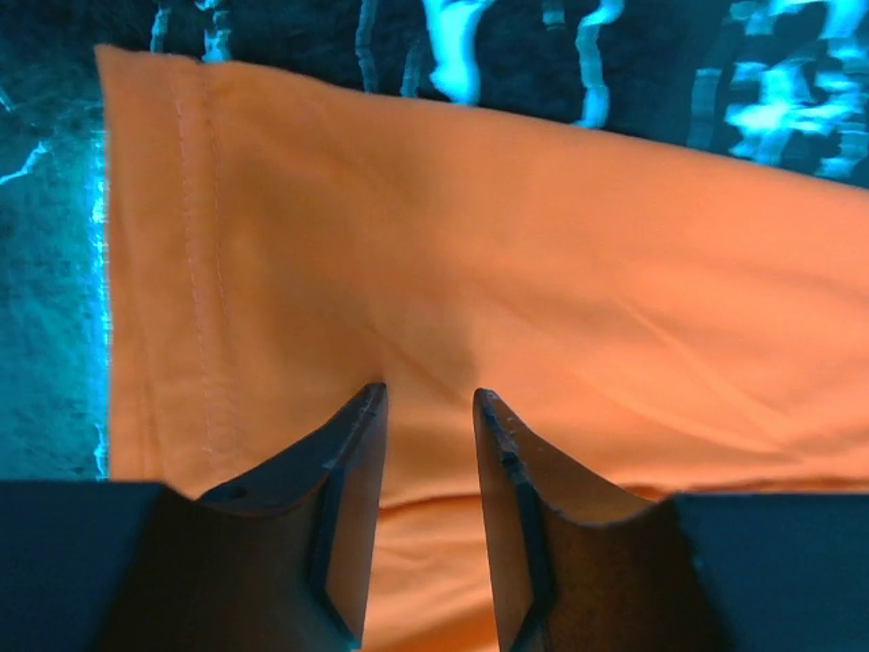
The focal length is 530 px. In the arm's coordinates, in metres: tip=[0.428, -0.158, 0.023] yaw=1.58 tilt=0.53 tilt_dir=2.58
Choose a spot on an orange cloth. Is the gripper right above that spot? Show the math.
Orange cloth: pixel (318, 241)
Where the gripper would land: (422, 387)
Gap right in the picture ≈ -0.027 m
Gap up in the picture ≈ 0.045 m
Picture right, in the arm's axes = (cos(yaw), sin(yaw)) = (cos(1.58), sin(1.58)) = (-0.009, 1.000)
Picture up, in the arm's axes = (-sin(yaw), cos(yaw)) = (-1.000, -0.009)
Move = gap right × picture right + gap up × picture up = -0.027 × (-0.009, 1.000) + 0.045 × (-1.000, -0.009) = (-0.045, -0.027) m
Target = tip + move = (0.428, -0.158) + (-0.045, -0.027) = (0.383, -0.185) m
Distance to move = √((-0.045)² + (-0.027)²) = 0.052 m
Lined up (within 0.02 m)? 0.052 ≥ 0.02, so no
